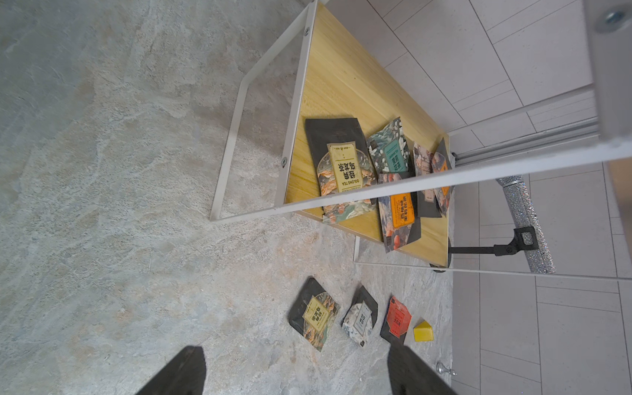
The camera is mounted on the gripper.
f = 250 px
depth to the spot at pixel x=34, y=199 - 8.1 in.
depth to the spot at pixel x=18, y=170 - 7.9 in.
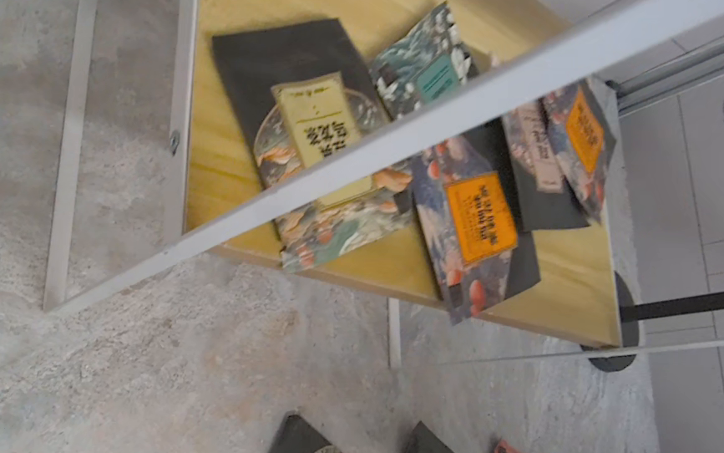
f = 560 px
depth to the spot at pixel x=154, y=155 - 13.9 in.
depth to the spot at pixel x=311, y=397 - 15.7 in.
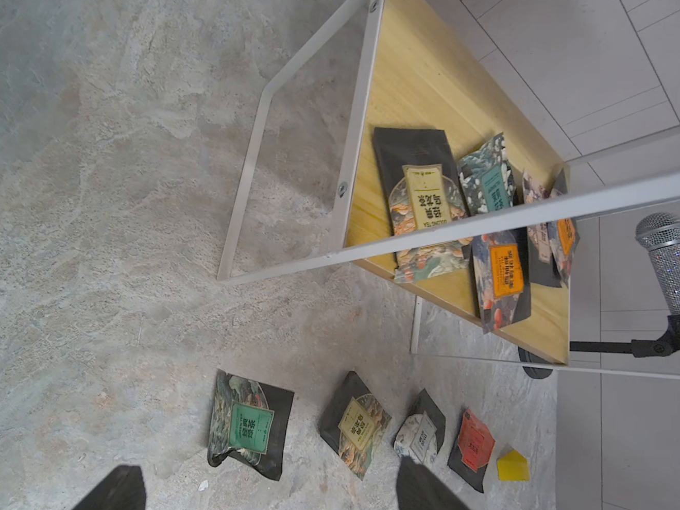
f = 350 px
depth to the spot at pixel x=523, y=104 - 26.6 in.
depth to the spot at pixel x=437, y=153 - 9.7 in.
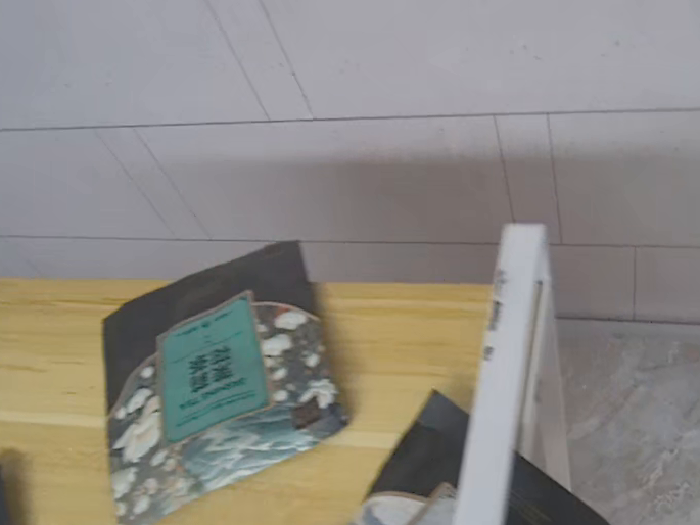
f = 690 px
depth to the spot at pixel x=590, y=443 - 20.5 in.
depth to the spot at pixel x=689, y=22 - 15.6 in.
